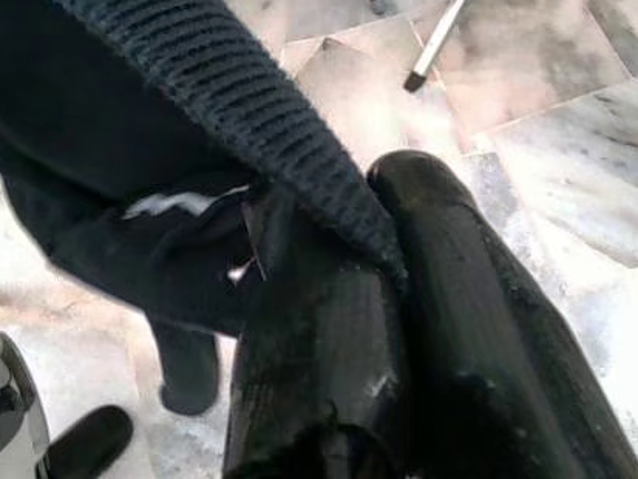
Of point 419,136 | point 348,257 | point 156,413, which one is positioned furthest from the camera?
point 419,136

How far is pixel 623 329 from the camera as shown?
85.0cm

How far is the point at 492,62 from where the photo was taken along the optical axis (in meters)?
1.077

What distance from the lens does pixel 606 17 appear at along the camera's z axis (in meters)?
1.142

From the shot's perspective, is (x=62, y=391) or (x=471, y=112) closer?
(x=62, y=391)

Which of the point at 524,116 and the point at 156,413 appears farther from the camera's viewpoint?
the point at 524,116

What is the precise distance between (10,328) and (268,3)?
0.713 metres

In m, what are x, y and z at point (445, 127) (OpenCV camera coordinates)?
(0.204, -0.180, 1.004)

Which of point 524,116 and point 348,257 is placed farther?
point 524,116

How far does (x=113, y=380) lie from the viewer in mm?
790

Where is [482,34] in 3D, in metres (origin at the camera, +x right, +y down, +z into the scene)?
(0.292, -0.364, 1.109)

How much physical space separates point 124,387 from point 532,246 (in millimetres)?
593

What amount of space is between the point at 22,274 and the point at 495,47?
33.59 inches

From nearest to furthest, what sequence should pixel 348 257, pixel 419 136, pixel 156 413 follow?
pixel 348 257 → pixel 156 413 → pixel 419 136

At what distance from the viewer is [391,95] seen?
3.394 ft

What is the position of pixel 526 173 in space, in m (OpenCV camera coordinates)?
(0.319, -0.101, 0.964)

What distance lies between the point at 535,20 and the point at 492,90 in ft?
0.651

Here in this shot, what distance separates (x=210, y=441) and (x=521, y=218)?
53.7 centimetres

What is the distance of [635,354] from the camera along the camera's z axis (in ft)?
2.734

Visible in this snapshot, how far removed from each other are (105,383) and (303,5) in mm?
747

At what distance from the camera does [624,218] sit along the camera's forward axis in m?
0.933

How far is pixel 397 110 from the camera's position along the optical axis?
101.8cm

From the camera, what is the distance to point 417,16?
1128mm
